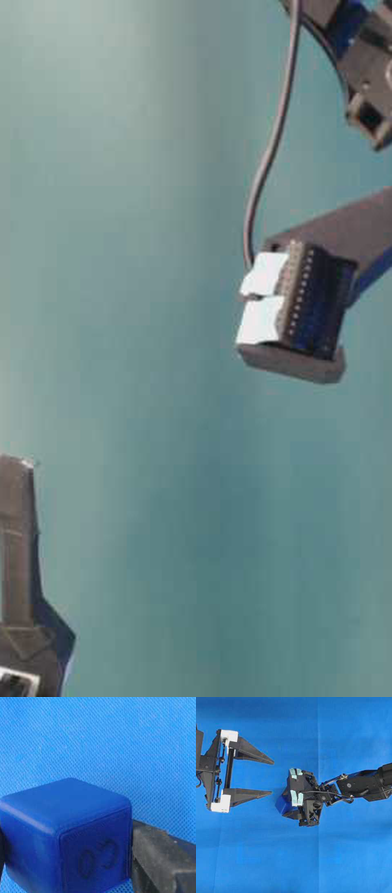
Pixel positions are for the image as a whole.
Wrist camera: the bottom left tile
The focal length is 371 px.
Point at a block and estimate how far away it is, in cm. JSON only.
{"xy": [52, 814], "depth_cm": 12.6}
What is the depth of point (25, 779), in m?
0.193
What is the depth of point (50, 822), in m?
0.121
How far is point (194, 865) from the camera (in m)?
0.095
